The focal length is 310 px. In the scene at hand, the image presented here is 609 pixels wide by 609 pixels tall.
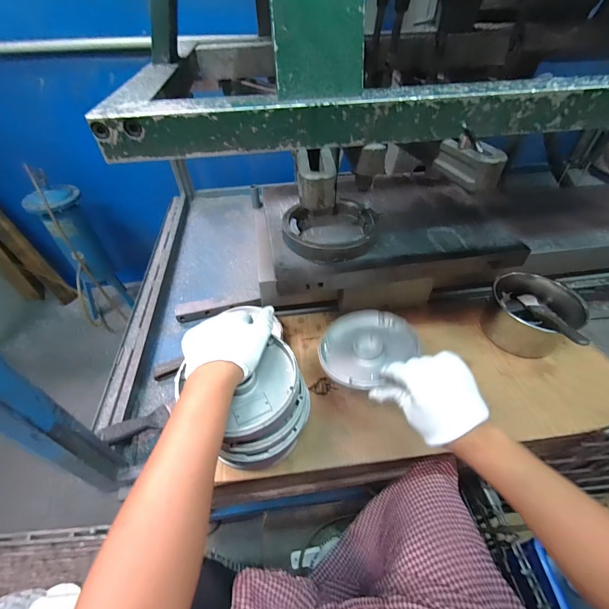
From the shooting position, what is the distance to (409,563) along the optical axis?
47.0 centimetres

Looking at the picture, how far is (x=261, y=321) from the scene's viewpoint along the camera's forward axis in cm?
40.2

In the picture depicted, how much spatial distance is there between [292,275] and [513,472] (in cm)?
35.1

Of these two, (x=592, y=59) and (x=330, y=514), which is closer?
(x=592, y=59)

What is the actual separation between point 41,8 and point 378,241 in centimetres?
155.7

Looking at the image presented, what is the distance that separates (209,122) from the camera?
9.93 inches

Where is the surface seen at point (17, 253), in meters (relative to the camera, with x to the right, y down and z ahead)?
(-1.466, -0.262, 1.606)

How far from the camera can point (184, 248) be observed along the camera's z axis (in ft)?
3.521

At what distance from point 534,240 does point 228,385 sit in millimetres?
655

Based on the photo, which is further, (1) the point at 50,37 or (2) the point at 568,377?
(1) the point at 50,37

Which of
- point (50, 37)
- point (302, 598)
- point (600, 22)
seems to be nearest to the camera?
point (302, 598)

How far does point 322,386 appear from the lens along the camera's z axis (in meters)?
0.528

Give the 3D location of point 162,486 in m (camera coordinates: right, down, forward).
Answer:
(-0.116, 0.148, 0.255)

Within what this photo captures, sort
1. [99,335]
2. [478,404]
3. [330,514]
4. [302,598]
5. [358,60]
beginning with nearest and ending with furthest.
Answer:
[358,60] < [478,404] < [302,598] < [330,514] < [99,335]

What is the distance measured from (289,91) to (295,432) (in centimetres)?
35.4

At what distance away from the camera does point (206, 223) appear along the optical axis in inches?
47.12

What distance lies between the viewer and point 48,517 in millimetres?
1050

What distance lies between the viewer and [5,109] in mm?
1294

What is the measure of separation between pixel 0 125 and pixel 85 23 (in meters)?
0.582

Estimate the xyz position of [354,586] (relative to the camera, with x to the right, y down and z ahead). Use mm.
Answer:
(96, 538, 599)

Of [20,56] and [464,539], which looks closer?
[464,539]

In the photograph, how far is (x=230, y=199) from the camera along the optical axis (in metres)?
1.304

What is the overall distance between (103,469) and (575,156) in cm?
152.6
